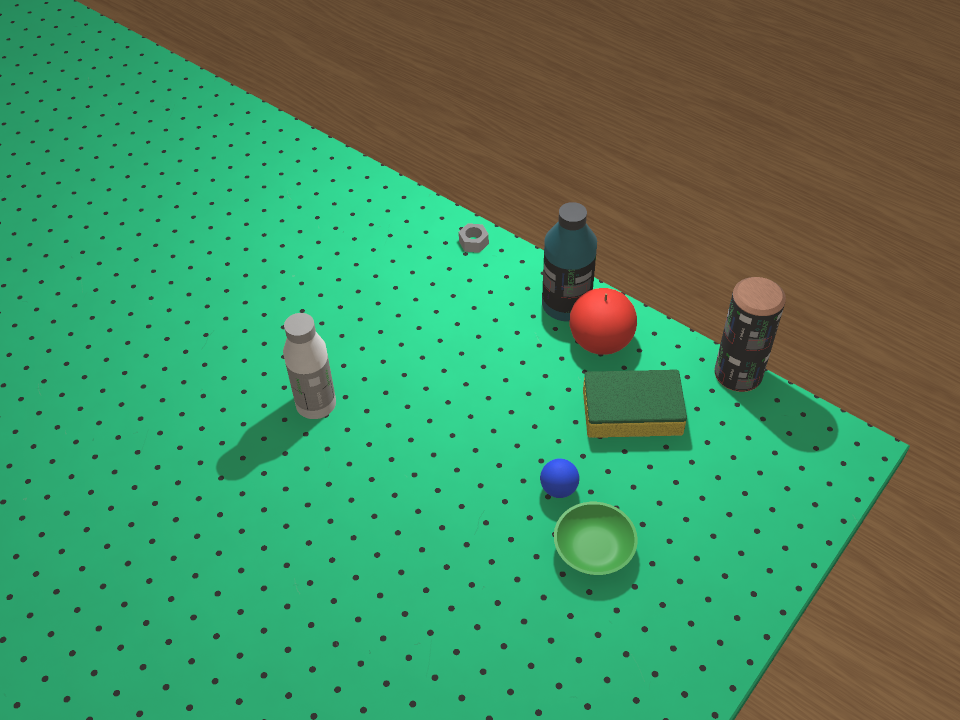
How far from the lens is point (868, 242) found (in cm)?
244.9

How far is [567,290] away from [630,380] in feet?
0.427

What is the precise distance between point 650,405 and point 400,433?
26.7cm

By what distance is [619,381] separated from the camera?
1.188 meters

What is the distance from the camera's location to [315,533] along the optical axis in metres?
1.112

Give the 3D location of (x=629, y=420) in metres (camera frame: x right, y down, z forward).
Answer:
(0.156, 0.063, 1.156)

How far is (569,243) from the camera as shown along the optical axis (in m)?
1.199

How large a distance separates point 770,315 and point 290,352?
1.592ft

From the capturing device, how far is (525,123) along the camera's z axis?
8.930 ft

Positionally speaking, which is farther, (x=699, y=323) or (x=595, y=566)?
(x=699, y=323)

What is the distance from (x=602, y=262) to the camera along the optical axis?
2422 mm

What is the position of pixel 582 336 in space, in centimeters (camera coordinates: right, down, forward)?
(11.2, -2.6, 121.6)

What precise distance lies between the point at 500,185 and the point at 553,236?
1.400 meters

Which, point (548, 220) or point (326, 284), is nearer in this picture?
point (326, 284)

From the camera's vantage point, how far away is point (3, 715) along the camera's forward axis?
999 mm

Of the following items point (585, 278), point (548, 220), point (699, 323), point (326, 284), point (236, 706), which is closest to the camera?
point (236, 706)

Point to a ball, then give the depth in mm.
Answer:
(559, 478), 1106 mm

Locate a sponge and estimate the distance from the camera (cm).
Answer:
[634, 403], 116.9 cm

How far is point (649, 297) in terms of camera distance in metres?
2.355
